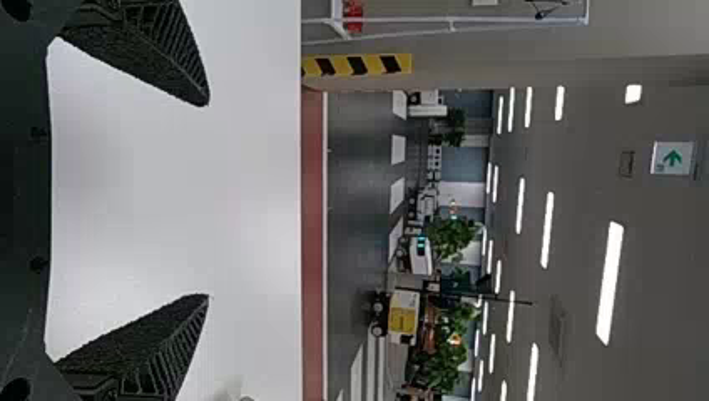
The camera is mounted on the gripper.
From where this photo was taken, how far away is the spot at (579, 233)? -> 456.6 centimetres
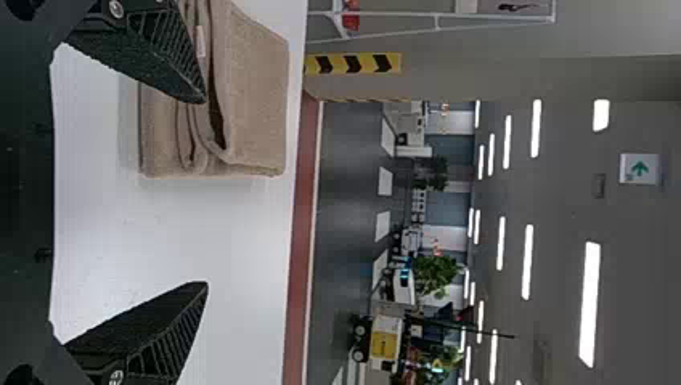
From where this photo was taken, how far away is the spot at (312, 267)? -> 337.3 centimetres
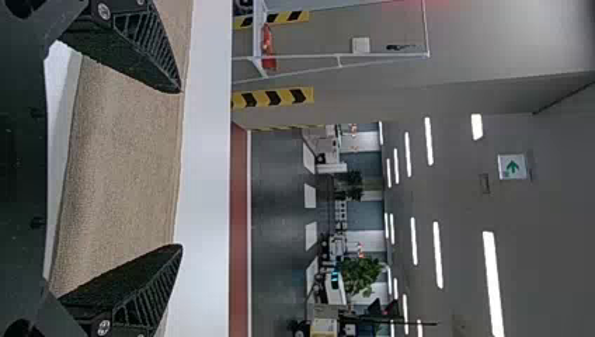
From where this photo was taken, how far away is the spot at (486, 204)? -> 373.6 centimetres
